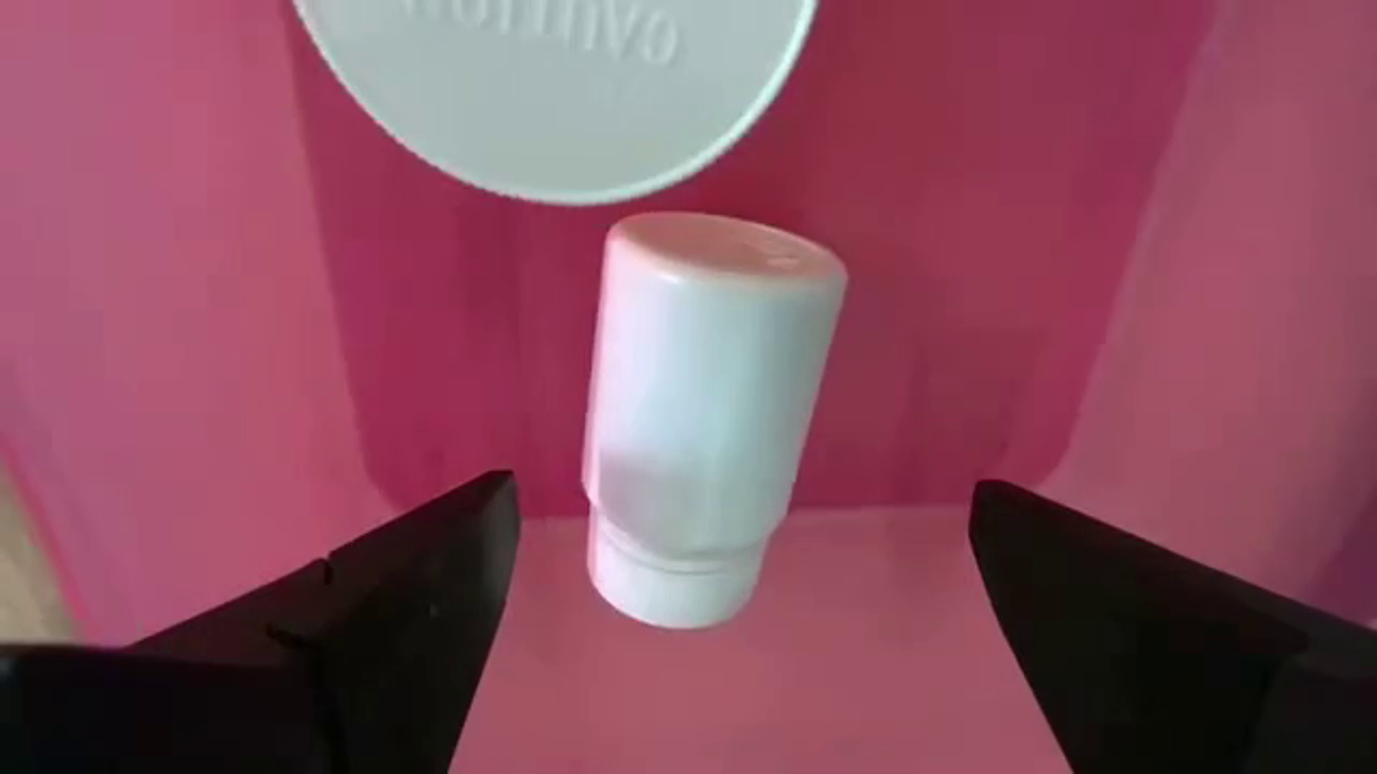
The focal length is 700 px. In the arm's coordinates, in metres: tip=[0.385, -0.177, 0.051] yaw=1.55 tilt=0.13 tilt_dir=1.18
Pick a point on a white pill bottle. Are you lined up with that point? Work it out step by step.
White pill bottle: at (700, 409)
Going straight down, the gripper lands at: (750, 495)
Offset right in the image: about -0.008 m
Offset up in the image: about 0.016 m
Image right, in the arm's axes = (cos(yaw), sin(yaw)) = (cos(1.55), sin(1.55)) = (0.021, 1.000)
Image up, in the arm's axes = (-sin(yaw), cos(yaw)) = (-1.000, 0.021)
Move = offset right * image right + offset up * image up = -0.008 * (0.021, 1.000) + 0.016 * (-1.000, 0.021) = (-0.016, -0.008) m
Goal = tip + move = (0.385, -0.177) + (-0.016, -0.008) = (0.369, -0.185) m
Distance to move = sqrt((-0.016)^2 + (-0.008)^2) = 0.018 m
Lined up (within 0.02 m)? 0.018 < 0.02, so yes
